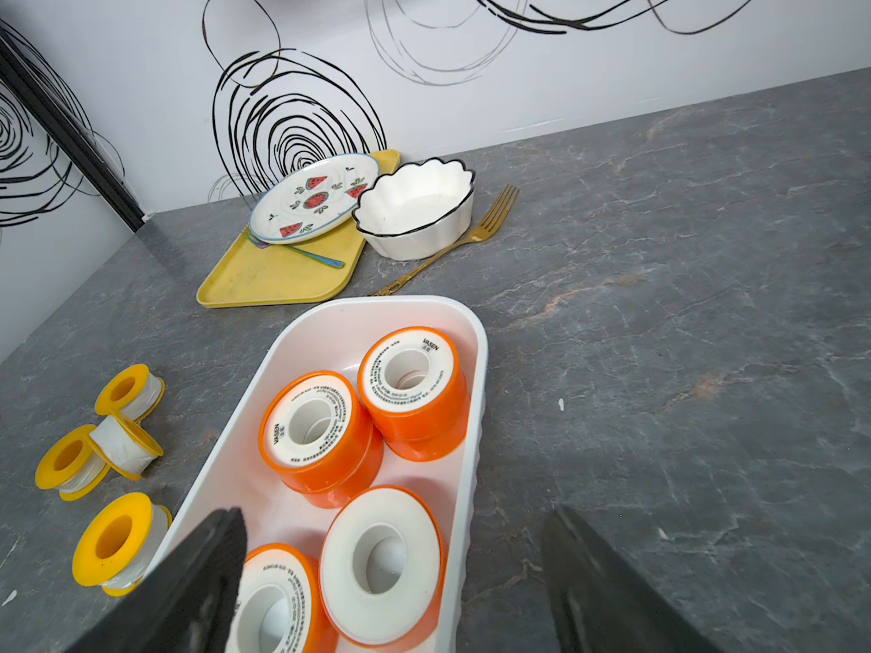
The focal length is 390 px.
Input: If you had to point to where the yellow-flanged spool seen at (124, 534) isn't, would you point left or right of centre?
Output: Right.
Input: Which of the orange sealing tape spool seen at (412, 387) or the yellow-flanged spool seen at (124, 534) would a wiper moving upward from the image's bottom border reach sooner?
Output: The yellow-flanged spool.
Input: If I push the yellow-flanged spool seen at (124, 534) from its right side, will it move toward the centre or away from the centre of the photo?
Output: Away from the centre.
